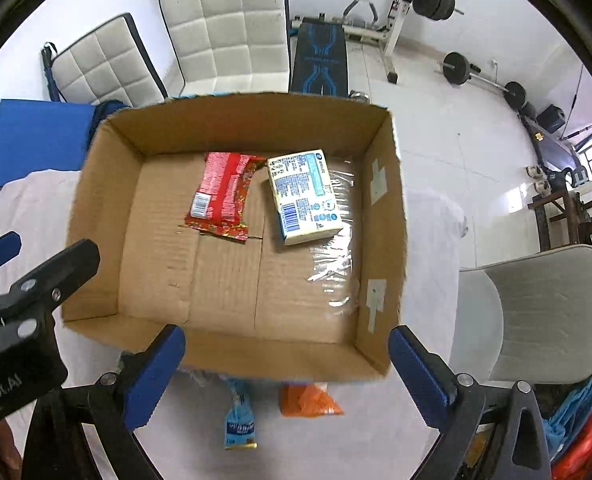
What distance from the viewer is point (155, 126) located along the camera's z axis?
238 millimetres

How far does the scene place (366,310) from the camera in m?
0.242

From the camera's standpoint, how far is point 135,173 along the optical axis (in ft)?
0.939

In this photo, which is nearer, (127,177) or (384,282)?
(384,282)

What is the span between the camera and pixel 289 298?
0.889 feet

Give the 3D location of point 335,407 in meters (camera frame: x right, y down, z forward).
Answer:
(0.045, 0.181, 0.220)

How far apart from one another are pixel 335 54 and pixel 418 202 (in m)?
1.211

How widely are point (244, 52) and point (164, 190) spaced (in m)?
0.649

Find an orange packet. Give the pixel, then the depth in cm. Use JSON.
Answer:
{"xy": [307, 400], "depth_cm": 22.3}

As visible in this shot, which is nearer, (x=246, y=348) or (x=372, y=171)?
(x=246, y=348)

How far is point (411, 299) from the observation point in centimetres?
28.1

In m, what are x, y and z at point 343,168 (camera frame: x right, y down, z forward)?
(0.060, -0.093, 0.302)

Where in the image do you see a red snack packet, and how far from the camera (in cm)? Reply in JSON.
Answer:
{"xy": [222, 193], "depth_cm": 26.3}

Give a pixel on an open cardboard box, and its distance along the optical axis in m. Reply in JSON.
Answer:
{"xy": [101, 233], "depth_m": 0.229}

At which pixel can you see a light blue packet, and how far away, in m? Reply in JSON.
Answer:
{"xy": [240, 417], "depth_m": 0.232}

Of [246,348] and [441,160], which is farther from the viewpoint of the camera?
[441,160]

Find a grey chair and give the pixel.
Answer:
(534, 312)

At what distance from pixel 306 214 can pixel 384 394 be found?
24.3 cm

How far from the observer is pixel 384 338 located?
18.4 cm

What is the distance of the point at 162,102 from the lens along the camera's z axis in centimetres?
19.9

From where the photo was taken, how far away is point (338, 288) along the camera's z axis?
0.274 meters

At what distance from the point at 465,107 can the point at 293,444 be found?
6.550 ft
